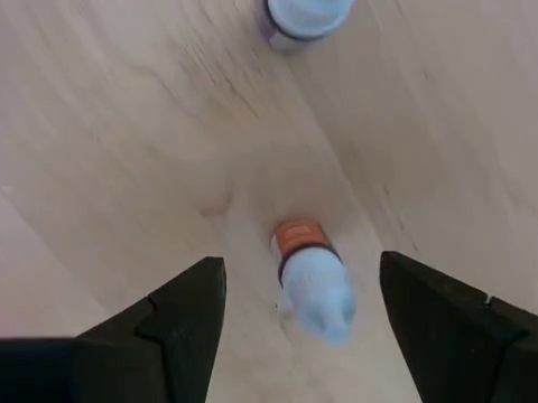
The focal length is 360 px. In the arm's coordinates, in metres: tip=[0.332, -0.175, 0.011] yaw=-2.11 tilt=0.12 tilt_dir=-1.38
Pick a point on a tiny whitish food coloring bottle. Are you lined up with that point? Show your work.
Tiny whitish food coloring bottle: pixel (314, 275)
Where the gripper would land: (304, 264)
Error right in the picture: about -0.001 m
Error up in the picture: about 0.005 m (as if seen from straight overhead; perspective puts the point's pixel below the landing spot)
Picture right, in the arm's axes = (cos(yaw), sin(yaw)) = (cos(-2.11), sin(-2.11)) = (-0.513, -0.858)
Picture up, in the arm's axes = (-sin(yaw), cos(yaw)) = (0.858, -0.513)
Move = error right * picture right + error up * picture up = -0.001 * (-0.513, -0.858) + 0.005 * (0.858, -0.513) = (0.005, -0.002) m
New position = tip + move = (0.332, -0.175) + (0.005, -0.002) = (0.337, -0.177) m
Distance to move = sqrt(0.005^2 + (-0.002)^2) = 0.005 m
Lined up (within 0.02 m)? 0.005 < 0.02, so yes
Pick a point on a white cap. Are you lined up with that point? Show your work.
White cap: pixel (308, 18)
Where the gripper would land: (304, 264)
Error right in the picture: about -0.005 m
Error up in the picture: about 0.062 m
Picture right, in the arm's axes = (cos(yaw), sin(yaw)) = (cos(-2.11), sin(-2.11)) = (-0.513, -0.858)
Picture up, in the arm's axes = (-sin(yaw), cos(yaw)) = (0.858, -0.513)
Move = error right * picture right + error up * picture up = -0.005 * (-0.513, -0.858) + 0.062 * (0.858, -0.513) = (0.056, -0.028) m
New position = tip + move = (0.332, -0.175) + (0.056, -0.028) = (0.388, -0.203) m
Distance to move = sqrt(0.056^2 + (-0.028)^2) = 0.063 m
Lined up (within 0.02 m)? 0.063 >= 0.02, so no
